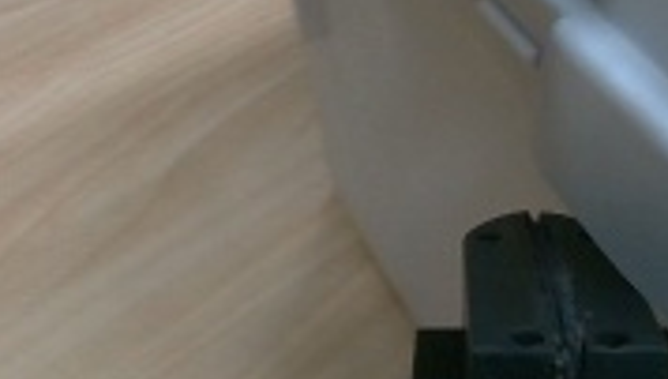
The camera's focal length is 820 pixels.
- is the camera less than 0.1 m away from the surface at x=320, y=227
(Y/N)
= N.
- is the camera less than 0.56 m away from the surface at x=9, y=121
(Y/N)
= Y.
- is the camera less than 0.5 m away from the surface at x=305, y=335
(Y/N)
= Y.
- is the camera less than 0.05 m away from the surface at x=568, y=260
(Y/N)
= N.
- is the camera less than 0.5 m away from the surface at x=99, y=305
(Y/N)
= Y.
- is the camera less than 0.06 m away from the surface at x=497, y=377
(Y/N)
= N.
